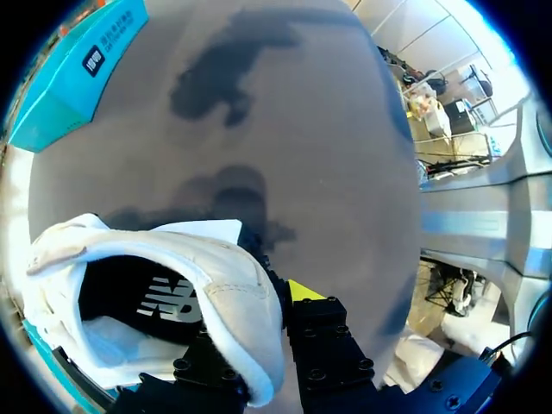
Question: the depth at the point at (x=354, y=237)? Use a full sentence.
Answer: In camera coordinates, the point at (x=354, y=237) has a depth of 0.254 m.

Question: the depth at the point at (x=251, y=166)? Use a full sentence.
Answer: In camera coordinates, the point at (x=251, y=166) has a depth of 0.226 m.

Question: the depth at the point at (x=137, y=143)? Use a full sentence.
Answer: In camera coordinates, the point at (x=137, y=143) has a depth of 0.194 m.

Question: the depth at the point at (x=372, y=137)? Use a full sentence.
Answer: In camera coordinates, the point at (x=372, y=137) has a depth of 0.265 m.

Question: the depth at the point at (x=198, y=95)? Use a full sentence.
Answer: In camera coordinates, the point at (x=198, y=95) has a depth of 0.211 m.

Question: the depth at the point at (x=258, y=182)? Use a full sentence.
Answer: In camera coordinates, the point at (x=258, y=182) has a depth of 0.228 m.

